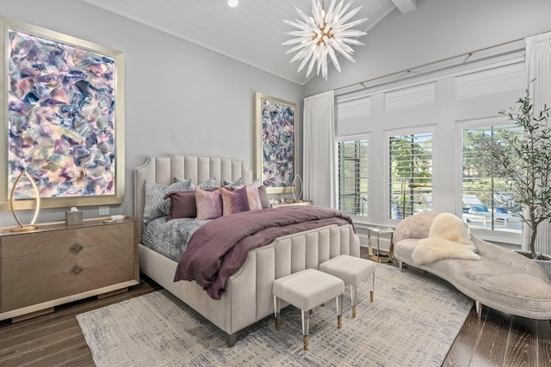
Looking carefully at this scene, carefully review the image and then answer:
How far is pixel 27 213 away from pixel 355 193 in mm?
4796

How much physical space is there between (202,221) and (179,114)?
1.87m

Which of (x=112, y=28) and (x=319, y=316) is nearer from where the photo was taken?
(x=319, y=316)

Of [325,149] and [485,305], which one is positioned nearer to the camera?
[485,305]

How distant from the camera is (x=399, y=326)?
90.0 inches

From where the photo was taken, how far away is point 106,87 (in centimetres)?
323

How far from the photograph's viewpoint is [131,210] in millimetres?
3500

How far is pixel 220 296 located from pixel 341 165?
402 centimetres

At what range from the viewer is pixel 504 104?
11.5ft

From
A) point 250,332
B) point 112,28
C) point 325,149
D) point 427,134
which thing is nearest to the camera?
point 250,332

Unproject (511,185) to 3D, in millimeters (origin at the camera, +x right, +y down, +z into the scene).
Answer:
(2935, 21, 3283)

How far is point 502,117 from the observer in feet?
11.5

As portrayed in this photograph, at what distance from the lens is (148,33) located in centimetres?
363

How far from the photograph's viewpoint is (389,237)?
466 cm

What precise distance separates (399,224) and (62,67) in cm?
466

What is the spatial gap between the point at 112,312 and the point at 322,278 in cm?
202

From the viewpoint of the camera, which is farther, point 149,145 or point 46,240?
point 149,145

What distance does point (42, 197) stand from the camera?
2824 millimetres

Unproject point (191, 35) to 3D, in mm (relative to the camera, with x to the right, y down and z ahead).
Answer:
(-1270, -2241, 4000)

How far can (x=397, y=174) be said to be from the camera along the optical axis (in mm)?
4555

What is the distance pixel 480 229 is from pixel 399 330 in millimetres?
2440

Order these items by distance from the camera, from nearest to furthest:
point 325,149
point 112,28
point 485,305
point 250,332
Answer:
point 250,332 < point 485,305 < point 112,28 < point 325,149

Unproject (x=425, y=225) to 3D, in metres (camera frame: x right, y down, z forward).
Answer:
(2.06, 0.58, 3.62)
